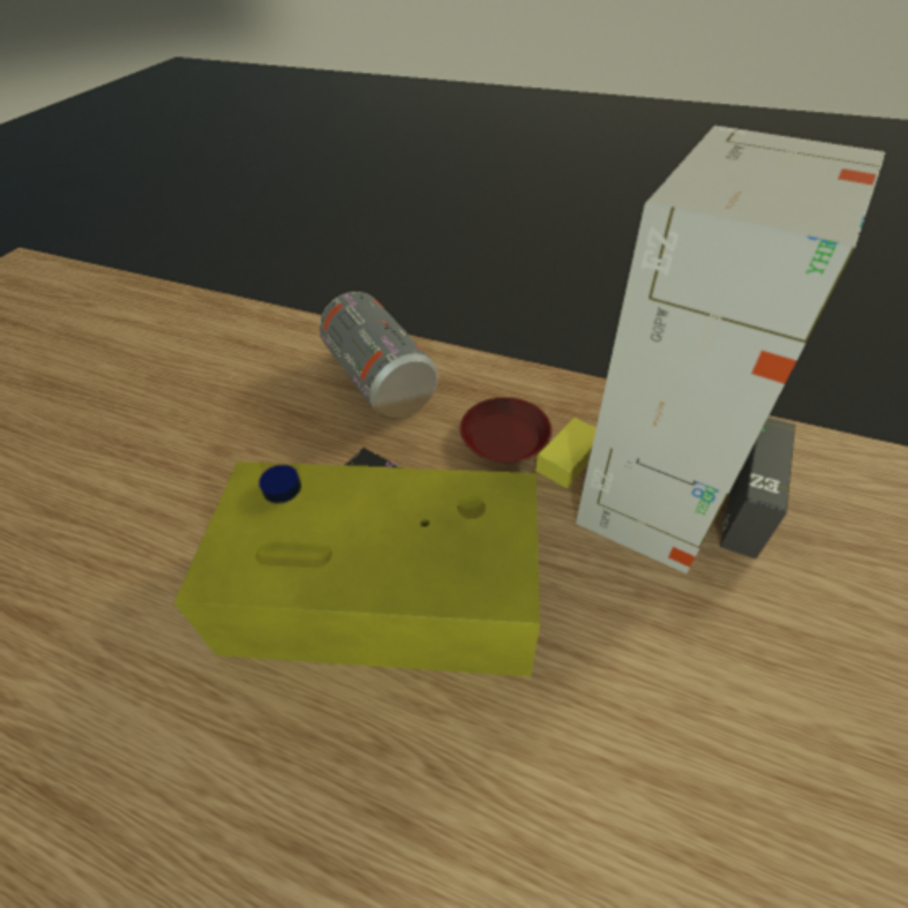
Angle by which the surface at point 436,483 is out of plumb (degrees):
90°
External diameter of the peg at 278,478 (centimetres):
2.5 cm
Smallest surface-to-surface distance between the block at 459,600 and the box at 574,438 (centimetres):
5.5 cm
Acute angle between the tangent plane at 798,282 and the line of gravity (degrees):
0°
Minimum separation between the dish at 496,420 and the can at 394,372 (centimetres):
3.5 cm
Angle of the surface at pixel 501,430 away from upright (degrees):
90°
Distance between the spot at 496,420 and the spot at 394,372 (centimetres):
10.1 cm
